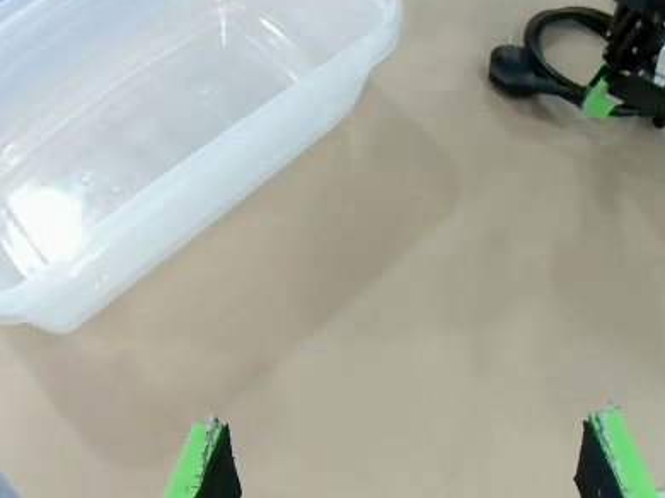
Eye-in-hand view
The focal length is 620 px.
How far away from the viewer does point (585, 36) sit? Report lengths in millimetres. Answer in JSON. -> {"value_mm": 560}
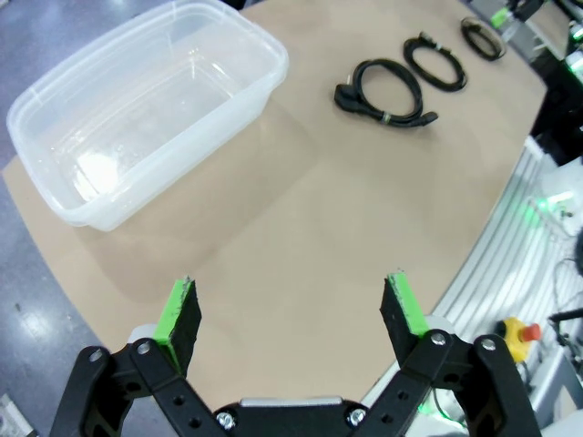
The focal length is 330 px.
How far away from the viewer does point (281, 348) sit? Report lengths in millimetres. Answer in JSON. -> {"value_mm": 381}
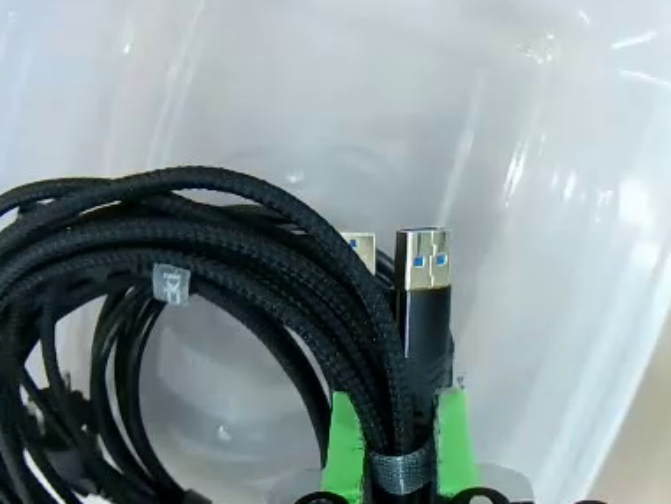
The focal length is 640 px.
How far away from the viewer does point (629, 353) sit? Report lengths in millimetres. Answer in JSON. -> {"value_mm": 143}
